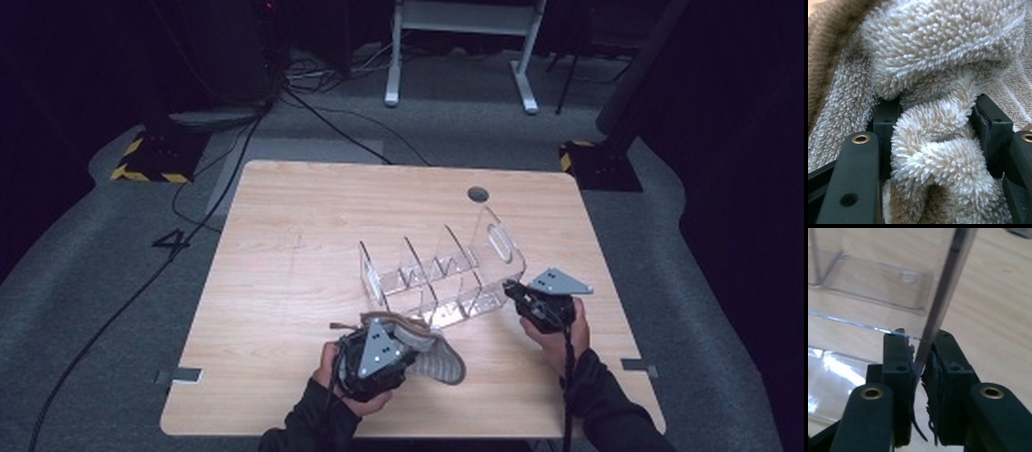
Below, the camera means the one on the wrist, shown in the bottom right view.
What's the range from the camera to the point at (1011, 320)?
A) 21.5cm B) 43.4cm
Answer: A
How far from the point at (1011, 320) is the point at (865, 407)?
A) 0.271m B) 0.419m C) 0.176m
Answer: C
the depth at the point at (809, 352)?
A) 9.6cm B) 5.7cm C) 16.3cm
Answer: C
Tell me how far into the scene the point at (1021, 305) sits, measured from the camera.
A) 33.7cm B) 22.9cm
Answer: B
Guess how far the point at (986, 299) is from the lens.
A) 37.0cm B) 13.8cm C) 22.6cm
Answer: C
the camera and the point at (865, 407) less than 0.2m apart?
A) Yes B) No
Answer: A
